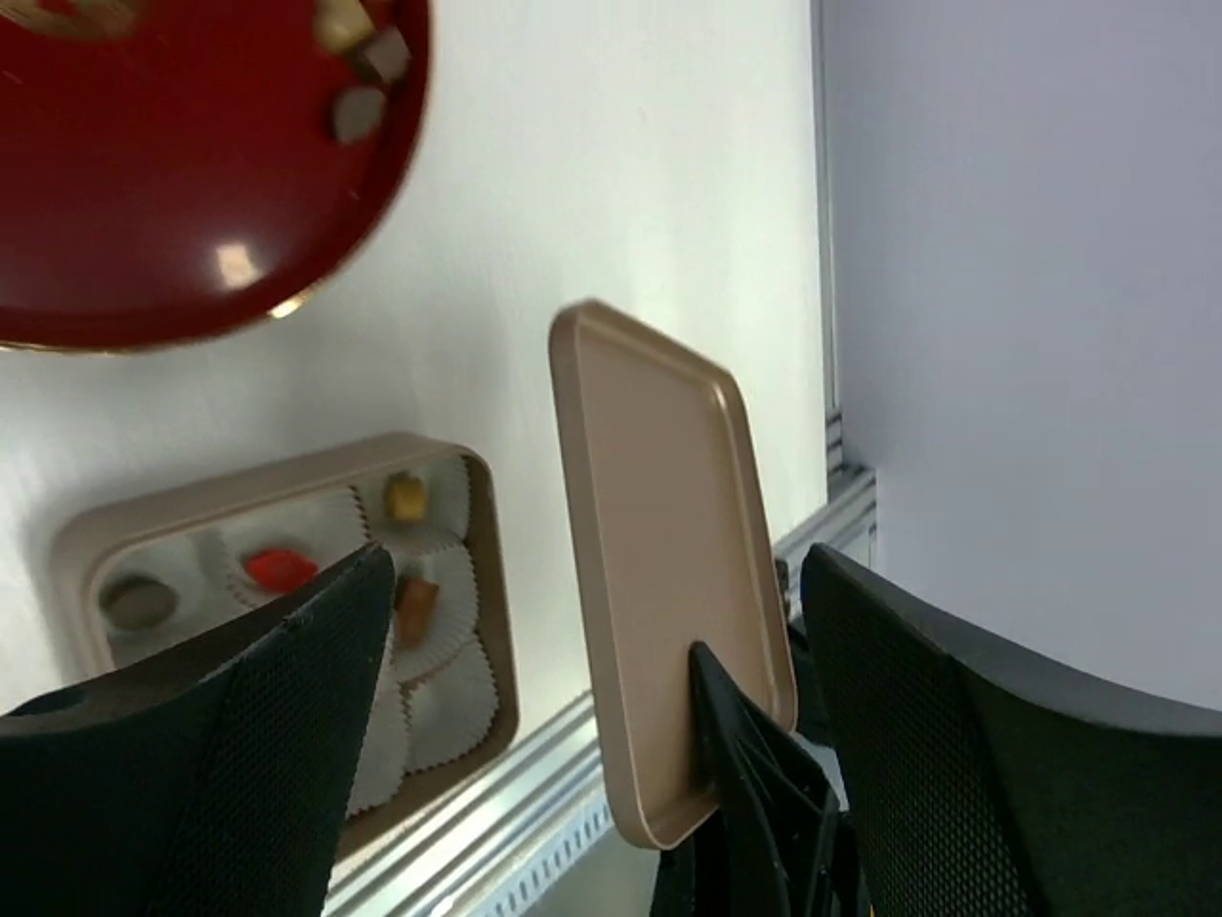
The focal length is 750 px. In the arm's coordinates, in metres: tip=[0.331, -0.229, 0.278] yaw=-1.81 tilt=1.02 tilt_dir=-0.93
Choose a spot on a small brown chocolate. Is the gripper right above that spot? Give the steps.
Small brown chocolate: pixel (138, 602)
Going straight down, the gripper lands at: (168, 439)
Offset right in the image ≈ -0.022 m
Offset up in the image ≈ -0.064 m
Image right, in the arm's axes = (cos(yaw), sin(yaw)) = (cos(-1.81), sin(-1.81)) = (-0.237, -0.972)
Image up, in the arm's axes = (-sin(yaw), cos(yaw)) = (0.972, -0.237)
Move = offset right · image right + offset up · image up = -0.022 · (-0.237, -0.972) + (-0.064) · (0.972, -0.237) = (-0.057, 0.037) m
Target = tip + move = (0.331, -0.229) + (-0.057, 0.037) = (0.274, -0.192) m
Distance to move = √((-0.057)² + 0.037²) = 0.068 m
Lined up (within 0.02 m)? 0.068 ≥ 0.02, so no
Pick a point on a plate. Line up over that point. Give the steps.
Plate: pixel (180, 190)
Going straight down, the gripper lands at: (168, 439)
Offset right in the image ≈ 0.009 m
Offset up in the image ≈ 0.105 m
Image right, in the arm's axes = (cos(yaw), sin(yaw)) = (cos(-1.81), sin(-1.81)) = (-0.237, -0.972)
Image up, in the arm's axes = (-sin(yaw), cos(yaw)) = (0.972, -0.237)
Move = offset right · image right + offset up · image up = 0.009 · (-0.237, -0.972) + 0.105 · (0.972, -0.237) = (0.100, -0.034) m
Target = tip + move = (0.331, -0.229) + (0.100, -0.034) = (0.431, -0.263) m
Distance to move = √(0.100² + (-0.034)²) = 0.106 m
Lined up before moving (within 0.02 m)? 0.106 ≥ 0.02, so no
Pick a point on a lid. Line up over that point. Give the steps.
Lid: pixel (673, 549)
Going straight down, the gripper lands at: (168, 439)
Offset right in the image ≈ 0.133 m
Offset up in the image ≈ -0.042 m
Image right, in the arm's axes = (cos(yaw), sin(yaw)) = (cos(-1.81), sin(-1.81)) = (-0.237, -0.972)
Image up, in the arm's axes = (-sin(yaw), cos(yaw)) = (0.972, -0.237)
Move = offset right · image right + offset up · image up = 0.133 · (-0.237, -0.972) + (-0.042) · (0.972, -0.237) = (-0.072, -0.119) m
Target = tip + move = (0.331, -0.229) + (-0.072, -0.119) = (0.259, -0.348) m
Distance to move = √((-0.072)² + (-0.119)²) = 0.139 m
Lined up before moving (within 0.02 m)? 0.139 ≥ 0.02, so no
